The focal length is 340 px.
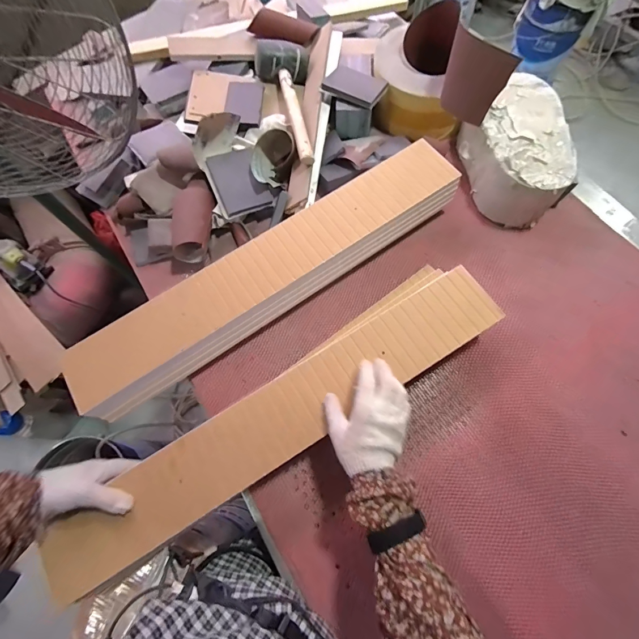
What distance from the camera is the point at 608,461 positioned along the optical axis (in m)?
0.55

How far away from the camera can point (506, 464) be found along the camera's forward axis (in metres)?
0.57

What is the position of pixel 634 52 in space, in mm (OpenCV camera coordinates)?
(1403, -1191, 1526)

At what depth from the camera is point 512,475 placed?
55.9 centimetres

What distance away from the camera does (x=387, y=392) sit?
47.6 cm

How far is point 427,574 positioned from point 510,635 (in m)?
0.28

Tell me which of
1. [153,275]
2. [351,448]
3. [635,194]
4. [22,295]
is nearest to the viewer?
[351,448]

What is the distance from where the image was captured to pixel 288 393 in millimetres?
532

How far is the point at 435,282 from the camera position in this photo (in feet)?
1.90

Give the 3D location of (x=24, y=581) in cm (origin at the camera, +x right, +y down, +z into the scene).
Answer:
(-38.0, 33.8, 44.1)

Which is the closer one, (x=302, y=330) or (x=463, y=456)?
(x=463, y=456)

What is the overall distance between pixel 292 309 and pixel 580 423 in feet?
1.73

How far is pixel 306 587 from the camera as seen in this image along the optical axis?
50.9 centimetres

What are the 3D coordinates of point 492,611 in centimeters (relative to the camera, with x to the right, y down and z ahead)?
(25.3, 42.7, 50.1)

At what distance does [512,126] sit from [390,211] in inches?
11.63

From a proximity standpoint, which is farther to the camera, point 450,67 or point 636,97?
point 636,97

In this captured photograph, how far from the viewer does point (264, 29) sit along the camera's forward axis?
75.3cm

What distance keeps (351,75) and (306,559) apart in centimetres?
90.1

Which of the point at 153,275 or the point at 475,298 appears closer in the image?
the point at 475,298

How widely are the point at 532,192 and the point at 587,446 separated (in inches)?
17.39

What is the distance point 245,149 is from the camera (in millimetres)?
701

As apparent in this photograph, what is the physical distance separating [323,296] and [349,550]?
17.16 inches

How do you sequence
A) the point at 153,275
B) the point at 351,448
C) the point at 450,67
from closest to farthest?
the point at 351,448 → the point at 450,67 → the point at 153,275
